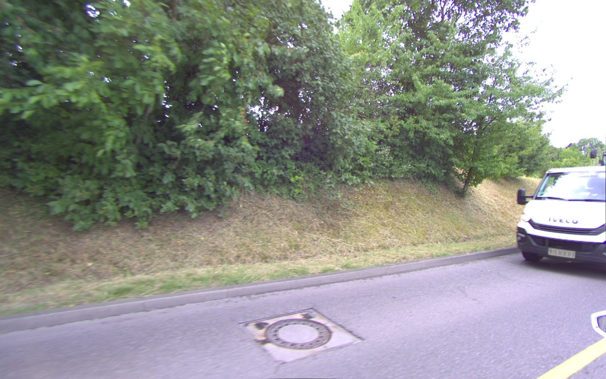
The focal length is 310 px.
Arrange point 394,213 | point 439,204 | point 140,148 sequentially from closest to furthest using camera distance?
point 140,148 → point 394,213 → point 439,204

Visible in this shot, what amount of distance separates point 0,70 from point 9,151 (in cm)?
251

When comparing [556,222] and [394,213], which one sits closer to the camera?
[556,222]

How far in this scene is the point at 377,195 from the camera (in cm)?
969

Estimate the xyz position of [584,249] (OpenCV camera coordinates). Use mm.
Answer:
(5534, 1091, 6167)

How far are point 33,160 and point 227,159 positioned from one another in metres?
3.31

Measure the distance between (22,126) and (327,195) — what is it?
22.0 feet

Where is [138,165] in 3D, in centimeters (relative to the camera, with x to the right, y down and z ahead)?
(-335, -51, 621)

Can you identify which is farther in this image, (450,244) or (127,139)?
(450,244)

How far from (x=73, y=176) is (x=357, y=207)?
21.5 ft

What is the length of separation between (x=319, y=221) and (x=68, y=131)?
5.28m

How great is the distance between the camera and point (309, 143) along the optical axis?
9.67 meters

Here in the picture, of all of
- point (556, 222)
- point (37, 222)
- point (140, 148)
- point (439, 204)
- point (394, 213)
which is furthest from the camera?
point (439, 204)

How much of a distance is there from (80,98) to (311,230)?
5.06 m

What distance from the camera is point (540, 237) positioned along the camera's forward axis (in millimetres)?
6998

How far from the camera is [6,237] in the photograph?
4.68m

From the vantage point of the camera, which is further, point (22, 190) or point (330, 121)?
point (330, 121)

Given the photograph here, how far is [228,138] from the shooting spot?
7536 mm

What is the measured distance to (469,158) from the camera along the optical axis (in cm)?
1159

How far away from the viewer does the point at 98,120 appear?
13.4ft

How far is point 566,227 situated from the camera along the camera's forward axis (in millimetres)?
6695

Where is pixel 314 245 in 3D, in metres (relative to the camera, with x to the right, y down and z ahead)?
(0.21, 1.15, 6.96)

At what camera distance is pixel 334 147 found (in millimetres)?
7950
